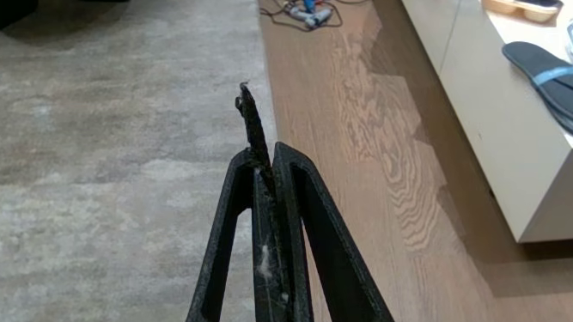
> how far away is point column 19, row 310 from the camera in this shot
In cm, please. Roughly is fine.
about 119 centimetres
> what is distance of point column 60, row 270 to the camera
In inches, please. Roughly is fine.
about 50 inches
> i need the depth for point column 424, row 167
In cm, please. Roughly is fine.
about 154 centimetres
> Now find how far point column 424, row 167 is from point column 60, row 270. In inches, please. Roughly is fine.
about 38 inches
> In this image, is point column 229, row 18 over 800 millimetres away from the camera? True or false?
true
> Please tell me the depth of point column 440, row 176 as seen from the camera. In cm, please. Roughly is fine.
about 151 centimetres
